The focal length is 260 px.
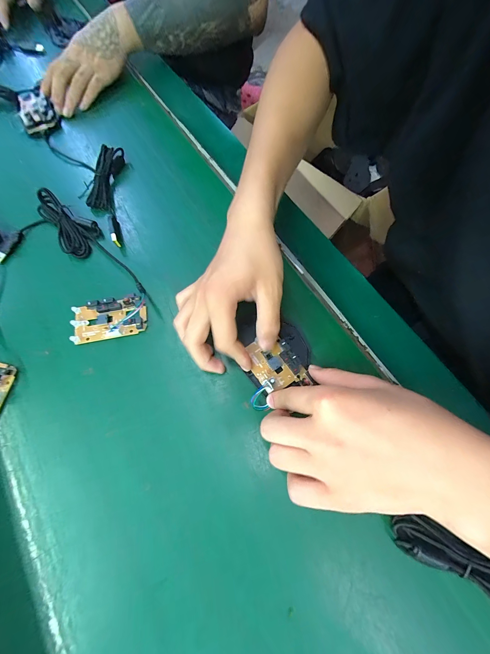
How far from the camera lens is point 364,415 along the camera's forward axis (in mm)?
164

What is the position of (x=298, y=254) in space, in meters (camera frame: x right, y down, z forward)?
(0.064, -0.086, 0.311)

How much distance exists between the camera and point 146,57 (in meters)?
0.45

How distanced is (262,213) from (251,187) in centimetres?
3.5

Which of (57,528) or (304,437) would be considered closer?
(304,437)

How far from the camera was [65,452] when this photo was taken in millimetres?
256

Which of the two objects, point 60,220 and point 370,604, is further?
point 60,220

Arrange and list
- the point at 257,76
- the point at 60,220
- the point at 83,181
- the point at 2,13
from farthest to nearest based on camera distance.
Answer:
the point at 257,76 → the point at 2,13 → the point at 83,181 → the point at 60,220

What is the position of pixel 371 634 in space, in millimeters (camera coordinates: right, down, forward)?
(99, 239, 202)

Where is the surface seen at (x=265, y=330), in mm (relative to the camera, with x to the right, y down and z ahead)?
(19, 3, 241)

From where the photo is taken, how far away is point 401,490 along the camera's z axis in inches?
6.14

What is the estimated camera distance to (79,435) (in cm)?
26.2

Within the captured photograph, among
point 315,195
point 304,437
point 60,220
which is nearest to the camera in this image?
point 304,437

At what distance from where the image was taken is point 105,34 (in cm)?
40.3

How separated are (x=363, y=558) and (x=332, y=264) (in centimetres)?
28.2

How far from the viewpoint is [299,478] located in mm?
185

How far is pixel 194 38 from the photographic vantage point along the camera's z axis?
441 mm

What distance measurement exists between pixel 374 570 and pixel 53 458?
0.30 metres

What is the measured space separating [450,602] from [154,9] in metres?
0.79

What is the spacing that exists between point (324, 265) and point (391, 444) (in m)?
0.21

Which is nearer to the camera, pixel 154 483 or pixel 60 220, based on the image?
pixel 154 483

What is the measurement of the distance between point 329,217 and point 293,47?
0.748 feet

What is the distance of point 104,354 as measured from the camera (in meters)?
0.28
